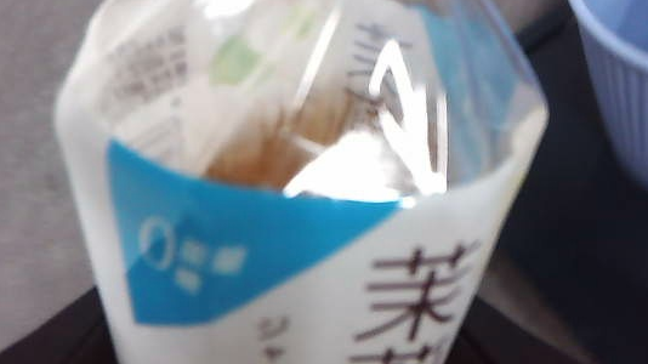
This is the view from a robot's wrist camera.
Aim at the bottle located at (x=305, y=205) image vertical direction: Up
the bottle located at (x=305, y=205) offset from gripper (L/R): Right: 0.002 m
